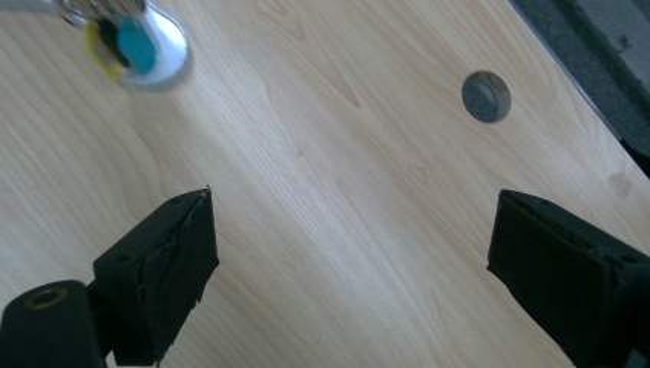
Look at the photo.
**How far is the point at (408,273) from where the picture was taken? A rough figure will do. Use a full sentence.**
The range from the camera to the point at (408,273) is 263 mm.

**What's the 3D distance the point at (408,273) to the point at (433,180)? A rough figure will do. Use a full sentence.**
Going straight from the point at (408,273) to the point at (433,180) covers 79 mm.

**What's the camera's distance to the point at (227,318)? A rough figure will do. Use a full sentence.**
From the lens, the point at (227,318) is about 234 mm away.

